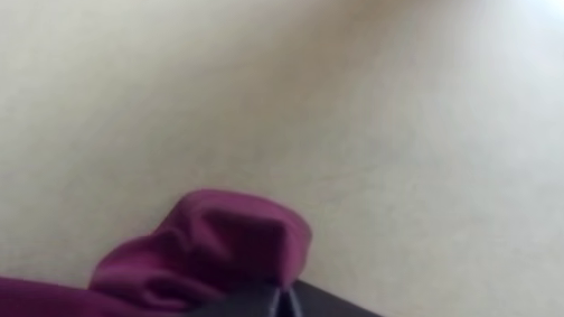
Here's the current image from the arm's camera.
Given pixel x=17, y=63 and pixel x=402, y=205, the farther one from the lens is pixel x=17, y=63.
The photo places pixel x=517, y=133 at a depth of 145 millimeters.
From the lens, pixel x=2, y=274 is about 143 millimeters away.
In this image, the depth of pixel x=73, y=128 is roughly 167 millimeters.
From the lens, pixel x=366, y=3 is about 176 millimeters away.
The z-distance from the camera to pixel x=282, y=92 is 162 millimeters.
